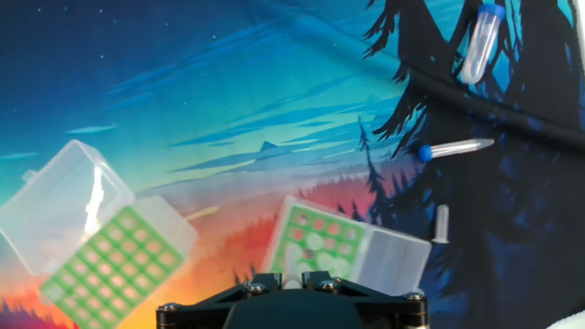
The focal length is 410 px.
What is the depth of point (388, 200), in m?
0.586
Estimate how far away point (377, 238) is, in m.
0.532
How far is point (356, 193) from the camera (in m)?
0.582
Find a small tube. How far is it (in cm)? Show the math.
Pixel: (473, 73)
Edges: (471, 41), (493, 47)
Apparent size = √((493 − 471)² + (47 − 41)²) = 23 px
True size ≈ 3.0 cm
Distance from the camera = focal length × true size ÷ apparent size = 410 × 3.0 ÷ 23 = 53.5 cm
